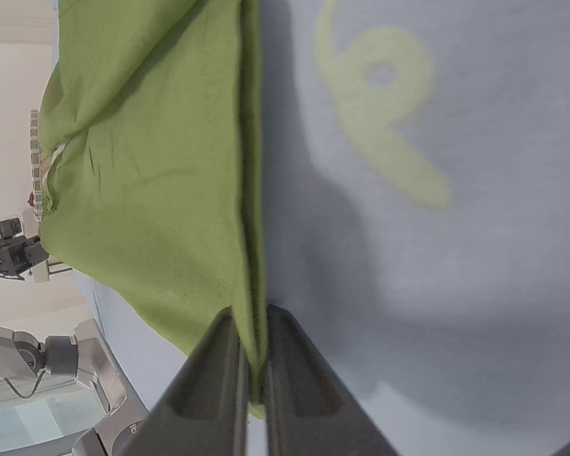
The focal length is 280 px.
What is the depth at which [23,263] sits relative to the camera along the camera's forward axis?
0.469 m

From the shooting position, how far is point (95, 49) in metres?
0.128

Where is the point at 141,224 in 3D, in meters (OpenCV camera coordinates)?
(-0.081, 0.000, 0.149)

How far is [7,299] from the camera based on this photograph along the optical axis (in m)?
2.329

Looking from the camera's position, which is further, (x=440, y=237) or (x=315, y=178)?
(x=315, y=178)

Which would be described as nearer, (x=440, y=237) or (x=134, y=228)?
(x=440, y=237)

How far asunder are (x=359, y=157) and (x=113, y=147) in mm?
180

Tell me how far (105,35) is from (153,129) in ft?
0.231

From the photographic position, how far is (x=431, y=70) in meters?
0.045

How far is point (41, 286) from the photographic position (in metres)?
2.568

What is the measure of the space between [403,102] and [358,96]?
1.1 cm

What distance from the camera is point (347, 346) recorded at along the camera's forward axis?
7.9 cm

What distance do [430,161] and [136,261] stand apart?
14.9cm

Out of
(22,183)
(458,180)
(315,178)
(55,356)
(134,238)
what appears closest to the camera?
(458,180)

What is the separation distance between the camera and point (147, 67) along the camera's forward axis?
116mm

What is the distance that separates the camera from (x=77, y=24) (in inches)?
5.19

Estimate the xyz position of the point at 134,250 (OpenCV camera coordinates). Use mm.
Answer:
(-85, 16, 150)

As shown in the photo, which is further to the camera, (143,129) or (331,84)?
(143,129)

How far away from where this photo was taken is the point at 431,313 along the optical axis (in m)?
0.058

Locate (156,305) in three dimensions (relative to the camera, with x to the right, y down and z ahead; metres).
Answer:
(-0.064, 0.042, 0.138)

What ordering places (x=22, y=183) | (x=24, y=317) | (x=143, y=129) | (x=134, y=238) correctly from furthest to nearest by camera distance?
(x=24, y=317) → (x=22, y=183) → (x=134, y=238) → (x=143, y=129)

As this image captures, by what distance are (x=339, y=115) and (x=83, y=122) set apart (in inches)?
8.33

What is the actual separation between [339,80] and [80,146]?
0.979 ft
